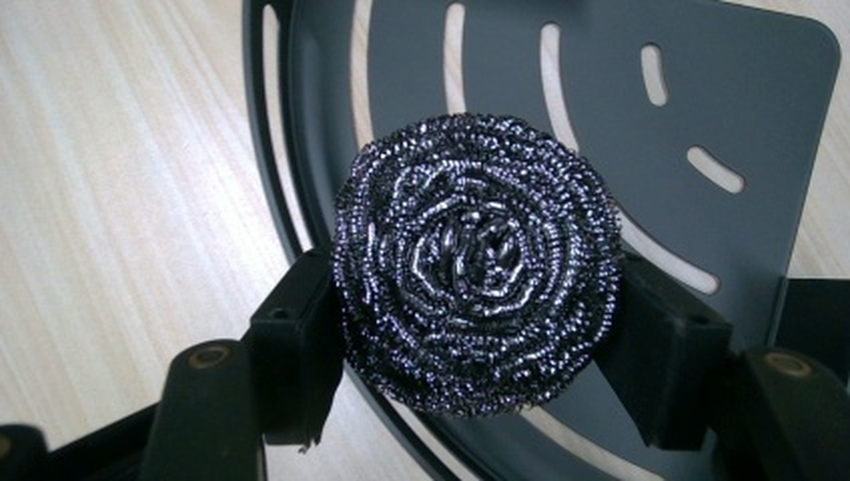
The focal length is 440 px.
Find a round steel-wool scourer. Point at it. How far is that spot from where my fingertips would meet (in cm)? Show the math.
Where the fingertips would meet: at (458, 273), depth ≈ 11.2 cm
Round steel-wool scourer: at (476, 247), depth ≈ 6.7 cm
Forward = object depth - fingertip depth = 6.7 - 11.2 = -4.5 cm
Right of the fingertips ≈ -0.1 cm
Down from the fingertips ≈ -0.7 cm
Distance = √(forward² + right² + down²) = √((-4.5)² + (-0.1)² + (-0.7)²) = 4.6 cm
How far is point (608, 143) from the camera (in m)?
0.17
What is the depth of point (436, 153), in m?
0.07
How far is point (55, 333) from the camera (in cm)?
19.4
